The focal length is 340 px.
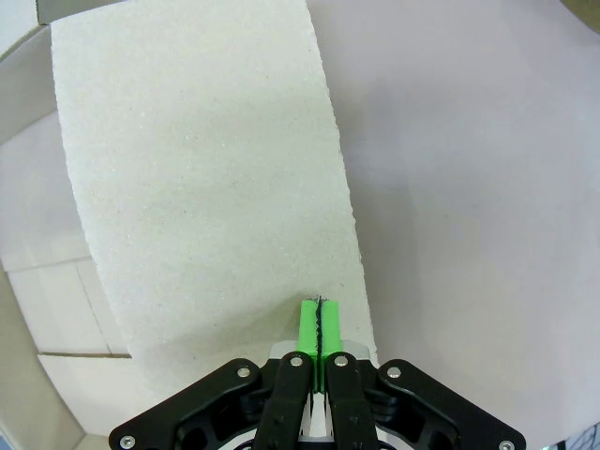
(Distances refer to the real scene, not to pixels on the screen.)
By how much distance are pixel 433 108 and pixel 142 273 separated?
0.19 metres

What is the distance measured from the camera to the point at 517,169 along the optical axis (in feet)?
0.64

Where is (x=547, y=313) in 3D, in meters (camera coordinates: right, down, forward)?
(0.198, 0.065, 0.215)

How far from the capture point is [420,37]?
18.0cm

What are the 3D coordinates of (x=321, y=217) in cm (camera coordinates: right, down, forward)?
(0.8, -0.6, 13.8)

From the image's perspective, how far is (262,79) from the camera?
12.5 cm

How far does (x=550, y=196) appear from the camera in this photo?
7.65 inches

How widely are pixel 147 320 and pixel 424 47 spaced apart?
0.22 m

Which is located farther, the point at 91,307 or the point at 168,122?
the point at 91,307

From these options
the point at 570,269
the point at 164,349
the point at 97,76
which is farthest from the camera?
the point at 570,269

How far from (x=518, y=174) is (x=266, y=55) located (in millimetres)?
179

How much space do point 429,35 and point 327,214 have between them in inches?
5.65

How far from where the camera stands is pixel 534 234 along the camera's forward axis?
202 millimetres

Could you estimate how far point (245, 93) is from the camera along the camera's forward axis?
0.412 feet

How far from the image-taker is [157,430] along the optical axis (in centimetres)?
7.2

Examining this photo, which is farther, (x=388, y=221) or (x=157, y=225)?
(x=388, y=221)

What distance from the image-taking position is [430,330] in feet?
0.74

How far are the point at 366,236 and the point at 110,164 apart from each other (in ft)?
0.51

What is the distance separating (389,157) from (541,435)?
0.33 meters

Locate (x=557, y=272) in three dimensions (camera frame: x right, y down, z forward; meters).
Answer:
(0.197, 0.031, 0.206)

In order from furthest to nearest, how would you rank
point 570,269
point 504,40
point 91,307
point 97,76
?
point 91,307 → point 570,269 → point 504,40 → point 97,76

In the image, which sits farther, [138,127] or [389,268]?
[389,268]

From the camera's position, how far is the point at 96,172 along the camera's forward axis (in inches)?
4.76
